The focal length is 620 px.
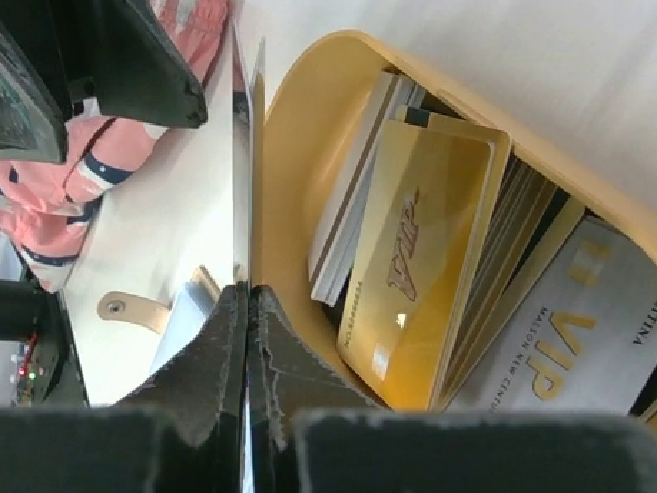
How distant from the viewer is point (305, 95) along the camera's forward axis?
259 millimetres

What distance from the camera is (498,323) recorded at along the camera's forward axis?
7.61 inches

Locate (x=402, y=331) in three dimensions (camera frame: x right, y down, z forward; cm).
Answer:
(2.2, 2.6, 19.5)

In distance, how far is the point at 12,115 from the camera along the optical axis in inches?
6.92

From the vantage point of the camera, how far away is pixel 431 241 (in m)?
0.18

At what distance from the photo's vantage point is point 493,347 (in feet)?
0.64

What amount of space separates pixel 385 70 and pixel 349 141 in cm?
4.2

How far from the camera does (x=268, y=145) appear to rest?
0.27 meters

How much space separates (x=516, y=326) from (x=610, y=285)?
0.03 meters

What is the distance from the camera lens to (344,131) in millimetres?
277

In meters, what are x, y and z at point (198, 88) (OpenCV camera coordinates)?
(-0.041, -0.050, 0.190)

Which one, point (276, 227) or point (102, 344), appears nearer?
point (276, 227)

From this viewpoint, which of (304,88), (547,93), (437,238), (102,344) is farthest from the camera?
(102,344)

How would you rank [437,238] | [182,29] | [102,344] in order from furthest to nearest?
[102,344]
[182,29]
[437,238]

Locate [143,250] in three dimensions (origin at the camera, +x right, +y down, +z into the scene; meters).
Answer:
(-0.139, 0.003, 0.452)

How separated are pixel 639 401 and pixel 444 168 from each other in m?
0.08

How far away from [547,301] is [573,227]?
22 mm

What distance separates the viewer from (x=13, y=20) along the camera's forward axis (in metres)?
0.21

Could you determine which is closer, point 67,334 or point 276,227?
point 276,227

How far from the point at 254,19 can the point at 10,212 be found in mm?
319

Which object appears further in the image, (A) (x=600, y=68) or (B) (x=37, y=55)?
(B) (x=37, y=55)

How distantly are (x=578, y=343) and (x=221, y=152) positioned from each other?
0.26 m

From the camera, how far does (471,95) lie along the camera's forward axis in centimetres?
21.0
